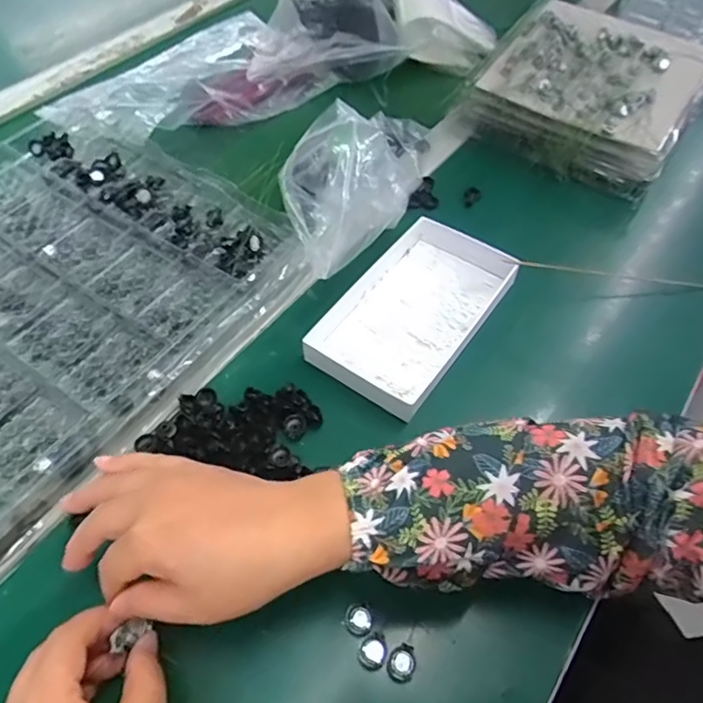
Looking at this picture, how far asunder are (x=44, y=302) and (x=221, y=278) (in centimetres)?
14.0

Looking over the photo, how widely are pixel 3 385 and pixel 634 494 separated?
0.41 m

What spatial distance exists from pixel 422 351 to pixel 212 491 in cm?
21.9

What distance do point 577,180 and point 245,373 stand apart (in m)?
0.39

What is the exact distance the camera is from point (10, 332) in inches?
16.74

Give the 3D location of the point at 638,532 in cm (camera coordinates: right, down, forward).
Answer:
(14.7, 9.3, 29.0)

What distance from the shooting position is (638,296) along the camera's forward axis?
0.51 metres

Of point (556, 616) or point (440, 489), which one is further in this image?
point (556, 616)

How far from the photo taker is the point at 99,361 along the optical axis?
16.13 inches

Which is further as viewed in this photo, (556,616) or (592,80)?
(592,80)

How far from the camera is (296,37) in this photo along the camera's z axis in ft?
2.26

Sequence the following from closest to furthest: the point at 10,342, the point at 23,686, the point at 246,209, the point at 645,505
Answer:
the point at 23,686
the point at 645,505
the point at 10,342
the point at 246,209

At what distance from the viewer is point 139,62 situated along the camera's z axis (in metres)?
0.75

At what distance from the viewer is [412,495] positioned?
288 millimetres

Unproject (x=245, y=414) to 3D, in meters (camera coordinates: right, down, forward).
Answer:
(-0.076, 0.046, 0.409)

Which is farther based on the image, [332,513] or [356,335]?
[356,335]

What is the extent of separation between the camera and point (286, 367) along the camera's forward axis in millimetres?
443

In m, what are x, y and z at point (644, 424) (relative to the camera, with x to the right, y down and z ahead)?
(0.164, 0.041, 0.317)

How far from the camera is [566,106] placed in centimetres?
57.2

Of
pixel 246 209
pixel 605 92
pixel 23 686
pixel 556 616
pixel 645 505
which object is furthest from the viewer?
pixel 605 92

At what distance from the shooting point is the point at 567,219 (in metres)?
0.61

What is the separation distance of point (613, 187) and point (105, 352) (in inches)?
19.86

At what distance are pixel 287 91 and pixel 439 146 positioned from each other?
20.3 cm
